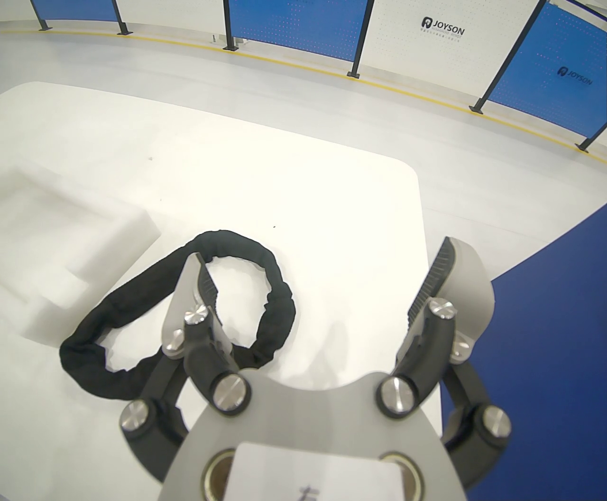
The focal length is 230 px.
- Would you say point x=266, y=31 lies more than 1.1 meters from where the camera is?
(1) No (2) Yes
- 2
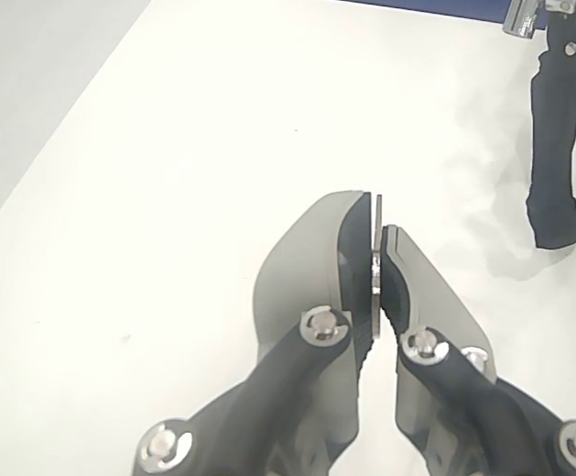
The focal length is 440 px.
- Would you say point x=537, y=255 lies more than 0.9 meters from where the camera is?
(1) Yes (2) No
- 2
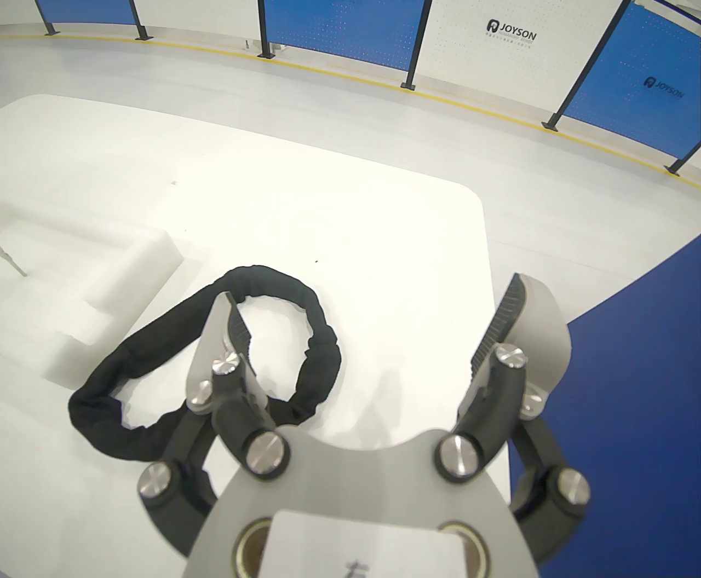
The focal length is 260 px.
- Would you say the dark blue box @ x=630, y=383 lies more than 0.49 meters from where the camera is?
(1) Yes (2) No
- 2
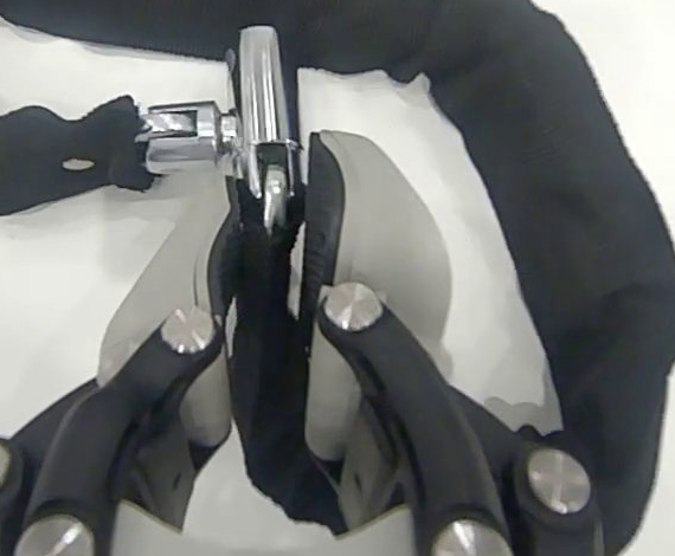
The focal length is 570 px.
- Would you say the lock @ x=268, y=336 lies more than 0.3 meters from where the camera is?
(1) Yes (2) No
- 2
